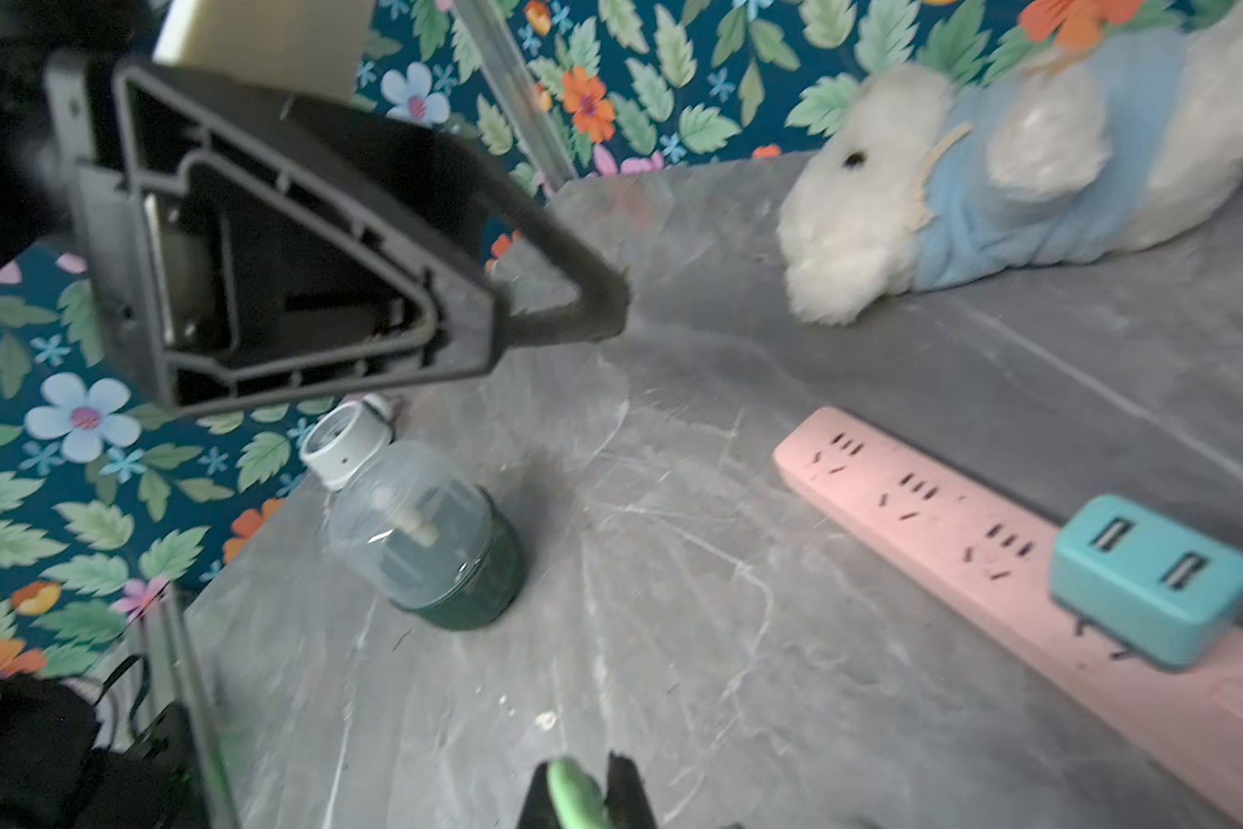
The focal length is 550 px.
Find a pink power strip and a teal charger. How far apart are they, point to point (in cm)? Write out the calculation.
Pink power strip: pixel (907, 493), depth ≈ 26.1 cm
Teal charger: pixel (1146, 578), depth ≈ 16.3 cm
Offset across the image ≈ 2.4 cm
Depth offset = 26.1 − 16.3 = 9.8 cm
Straight-line distance = √(offset across the image² + depth offset²) = √(2.4² + 9.8²) = 10.1 cm
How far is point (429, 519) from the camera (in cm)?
32.7
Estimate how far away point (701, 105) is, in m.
0.58
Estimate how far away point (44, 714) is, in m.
0.36
